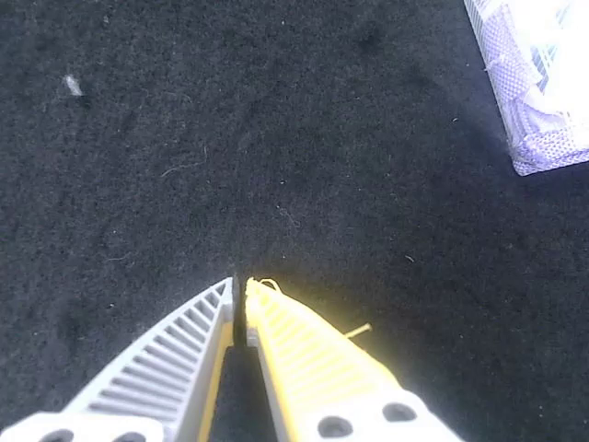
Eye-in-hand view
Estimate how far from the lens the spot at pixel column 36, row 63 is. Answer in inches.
6.2 in
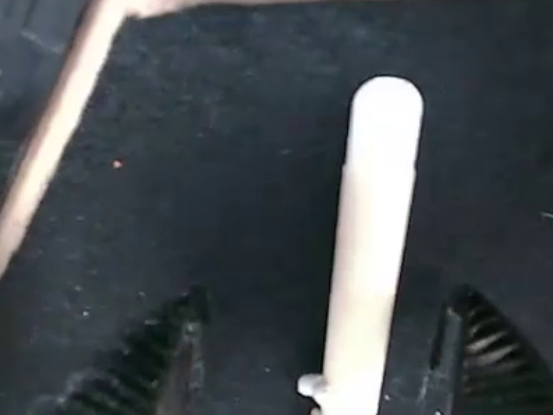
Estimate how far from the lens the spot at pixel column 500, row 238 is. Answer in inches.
5.1 in
